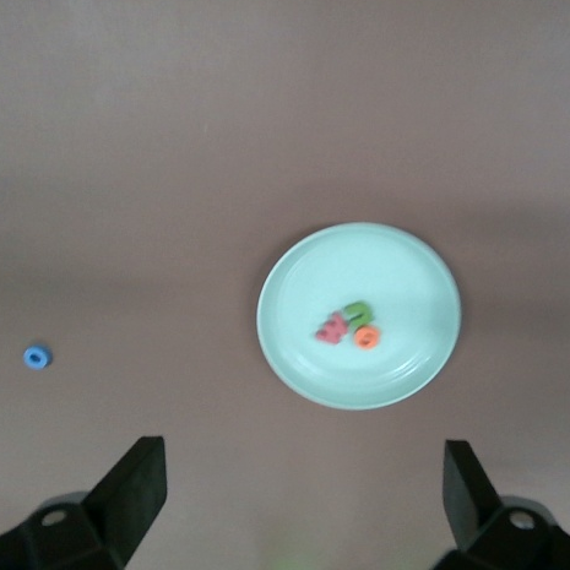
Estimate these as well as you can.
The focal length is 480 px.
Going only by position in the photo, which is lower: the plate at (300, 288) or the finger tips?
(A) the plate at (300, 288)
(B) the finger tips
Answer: (B) the finger tips
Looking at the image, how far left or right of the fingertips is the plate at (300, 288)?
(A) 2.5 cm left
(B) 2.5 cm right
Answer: (A) 2.5 cm left
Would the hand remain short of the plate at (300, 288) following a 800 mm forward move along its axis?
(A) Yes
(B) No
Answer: (B) No
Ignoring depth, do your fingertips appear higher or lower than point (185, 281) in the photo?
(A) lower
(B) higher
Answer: (A) lower
